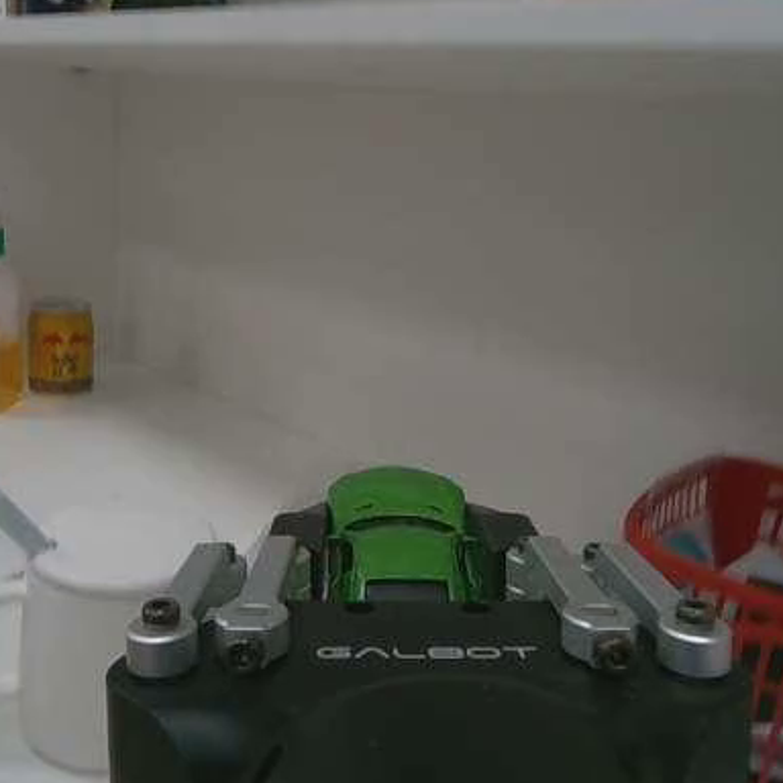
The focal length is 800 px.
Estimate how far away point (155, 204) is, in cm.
89.0
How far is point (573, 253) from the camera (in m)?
0.569
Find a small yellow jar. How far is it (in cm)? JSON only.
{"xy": [60, 349], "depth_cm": 79.8}
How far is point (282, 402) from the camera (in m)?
0.796
